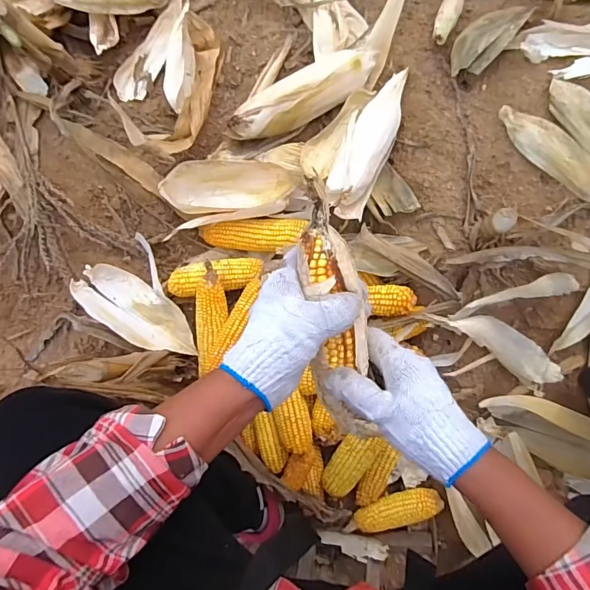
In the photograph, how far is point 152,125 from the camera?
0.731 meters

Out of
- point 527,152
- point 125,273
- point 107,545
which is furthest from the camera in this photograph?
point 125,273

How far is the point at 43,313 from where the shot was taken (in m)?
0.738

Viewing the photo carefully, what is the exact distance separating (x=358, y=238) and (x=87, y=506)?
0.489 metres

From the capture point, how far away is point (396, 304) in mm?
636

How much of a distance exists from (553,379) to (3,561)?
660mm

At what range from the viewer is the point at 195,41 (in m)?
0.781

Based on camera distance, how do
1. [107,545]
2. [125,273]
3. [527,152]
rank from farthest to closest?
1. [125,273]
2. [527,152]
3. [107,545]

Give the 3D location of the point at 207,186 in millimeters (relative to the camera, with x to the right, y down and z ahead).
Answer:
(-147, -183, 735)

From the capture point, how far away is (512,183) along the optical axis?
64.9 centimetres

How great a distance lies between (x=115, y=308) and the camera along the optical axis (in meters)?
0.713

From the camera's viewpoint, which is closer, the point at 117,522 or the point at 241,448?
the point at 117,522

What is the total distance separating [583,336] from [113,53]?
904mm

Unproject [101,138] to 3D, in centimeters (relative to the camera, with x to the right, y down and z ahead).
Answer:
(-32.1, -25.9, 72.1)

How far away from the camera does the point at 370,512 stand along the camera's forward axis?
0.680m

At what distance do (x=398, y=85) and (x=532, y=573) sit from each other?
0.643 metres

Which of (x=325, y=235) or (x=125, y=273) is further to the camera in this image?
(x=125, y=273)

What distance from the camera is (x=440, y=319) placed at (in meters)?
0.622

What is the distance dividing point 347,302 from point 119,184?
561mm

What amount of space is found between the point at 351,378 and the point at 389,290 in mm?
310

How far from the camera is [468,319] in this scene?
612 millimetres

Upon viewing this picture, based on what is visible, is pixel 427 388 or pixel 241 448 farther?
pixel 241 448

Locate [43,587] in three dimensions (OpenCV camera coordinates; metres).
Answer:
(-0.156, 0.181, 0.270)
